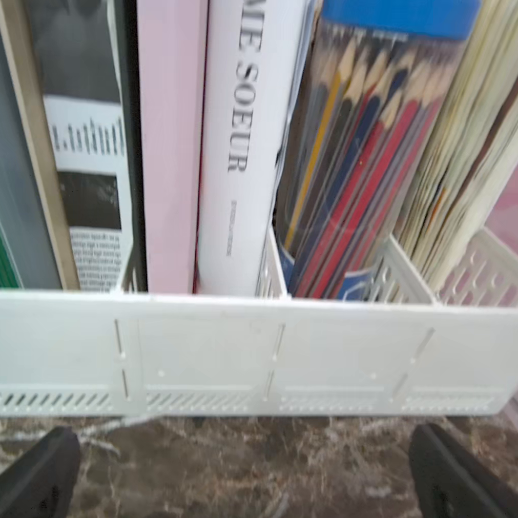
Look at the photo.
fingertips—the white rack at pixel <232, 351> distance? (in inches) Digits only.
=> 3.4
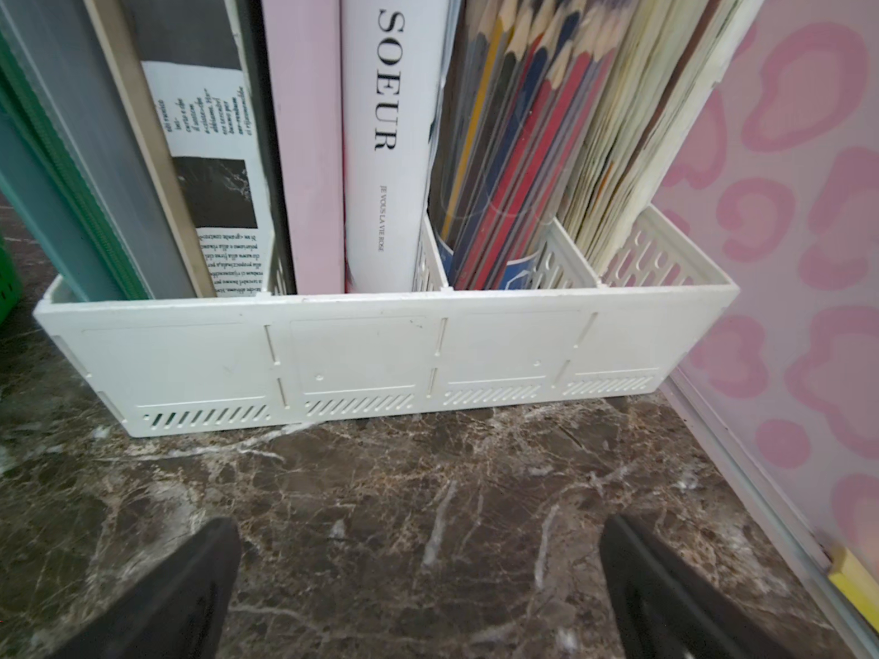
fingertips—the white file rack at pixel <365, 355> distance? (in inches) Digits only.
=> 4.1
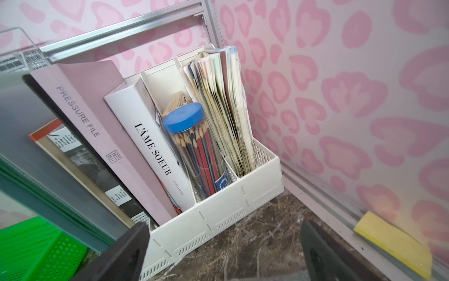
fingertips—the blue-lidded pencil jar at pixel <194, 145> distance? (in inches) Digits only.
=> 6.7
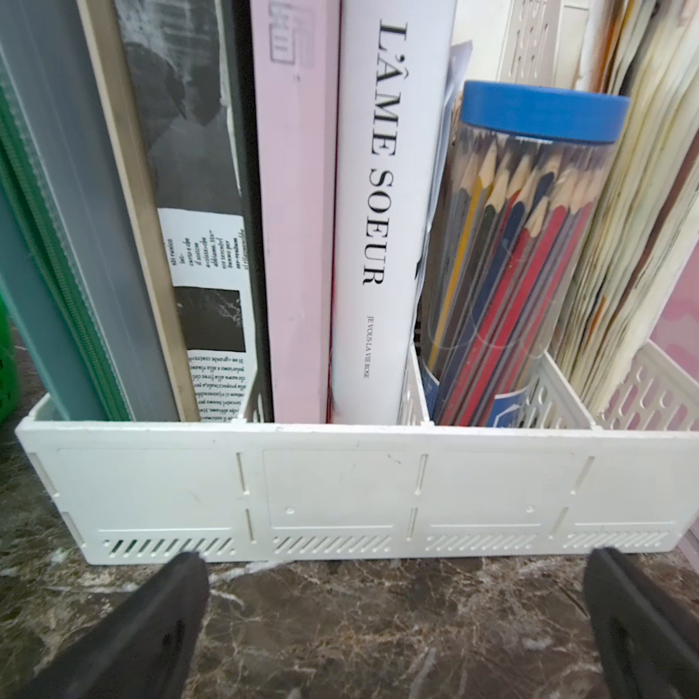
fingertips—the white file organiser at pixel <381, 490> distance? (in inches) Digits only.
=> 3.6
